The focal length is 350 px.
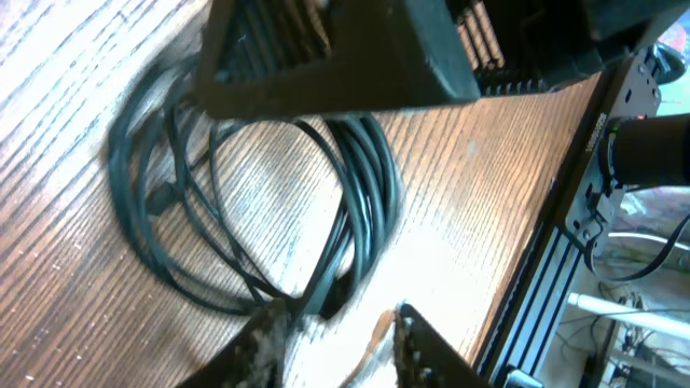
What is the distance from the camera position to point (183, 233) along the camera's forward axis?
0.641 ft

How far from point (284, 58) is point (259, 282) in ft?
0.54

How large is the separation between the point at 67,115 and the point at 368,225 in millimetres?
181

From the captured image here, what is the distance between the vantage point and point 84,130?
0.566ft

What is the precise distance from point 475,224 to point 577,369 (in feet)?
7.13

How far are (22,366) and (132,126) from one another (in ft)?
0.41

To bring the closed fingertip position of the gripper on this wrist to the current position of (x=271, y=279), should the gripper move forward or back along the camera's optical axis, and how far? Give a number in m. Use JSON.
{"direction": "forward", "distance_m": 0.125}

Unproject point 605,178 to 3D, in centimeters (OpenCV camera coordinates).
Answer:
(24.5, -1.6, 32.7)

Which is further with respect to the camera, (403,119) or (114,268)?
(403,119)

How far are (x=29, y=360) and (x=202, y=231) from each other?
9.7 cm

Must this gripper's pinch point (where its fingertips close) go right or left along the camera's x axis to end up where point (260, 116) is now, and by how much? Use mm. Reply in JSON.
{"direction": "left", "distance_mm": 20}

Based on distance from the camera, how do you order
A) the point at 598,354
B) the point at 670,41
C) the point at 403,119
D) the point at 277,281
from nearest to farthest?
1. the point at 277,281
2. the point at 403,119
3. the point at 670,41
4. the point at 598,354

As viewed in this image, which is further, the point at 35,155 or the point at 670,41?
the point at 670,41

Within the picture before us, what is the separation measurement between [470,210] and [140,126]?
0.25 metres

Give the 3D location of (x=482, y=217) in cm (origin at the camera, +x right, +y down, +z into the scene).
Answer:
(11.8, 1.9, 30.3)

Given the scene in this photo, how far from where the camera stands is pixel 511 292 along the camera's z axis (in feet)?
1.04

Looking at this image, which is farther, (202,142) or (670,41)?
(670,41)

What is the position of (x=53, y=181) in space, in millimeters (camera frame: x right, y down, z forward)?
(-142, -7, 168)

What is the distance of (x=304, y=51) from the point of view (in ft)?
0.25

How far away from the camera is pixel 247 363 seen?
6.1 cm

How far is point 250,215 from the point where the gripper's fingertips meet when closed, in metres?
0.13

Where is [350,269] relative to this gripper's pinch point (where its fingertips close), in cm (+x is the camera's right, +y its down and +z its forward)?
(0.5, 1.9, 15.1)

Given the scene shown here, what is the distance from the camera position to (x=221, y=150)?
0.20 m

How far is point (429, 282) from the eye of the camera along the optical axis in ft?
0.92

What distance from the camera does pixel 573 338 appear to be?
185.1cm

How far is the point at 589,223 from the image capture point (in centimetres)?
32.3

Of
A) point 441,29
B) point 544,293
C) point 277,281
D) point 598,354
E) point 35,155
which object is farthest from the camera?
point 598,354
